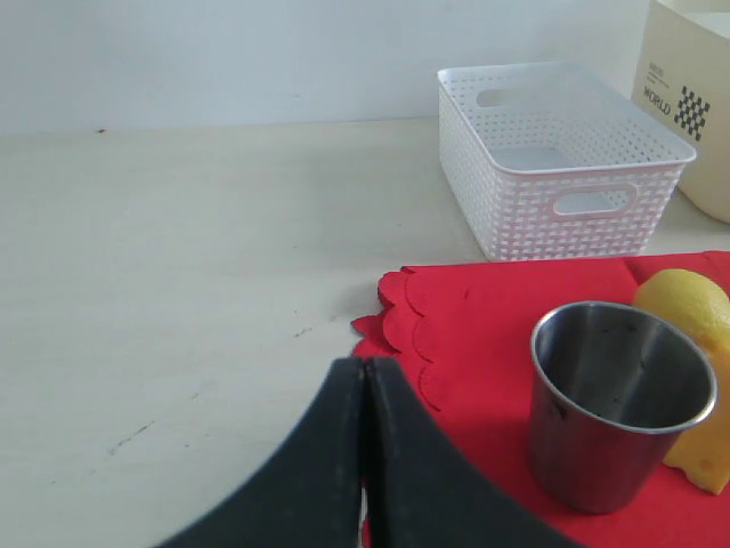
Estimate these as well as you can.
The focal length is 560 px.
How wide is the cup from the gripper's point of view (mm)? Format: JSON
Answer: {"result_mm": 99}
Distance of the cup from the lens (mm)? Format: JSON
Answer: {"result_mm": 297}
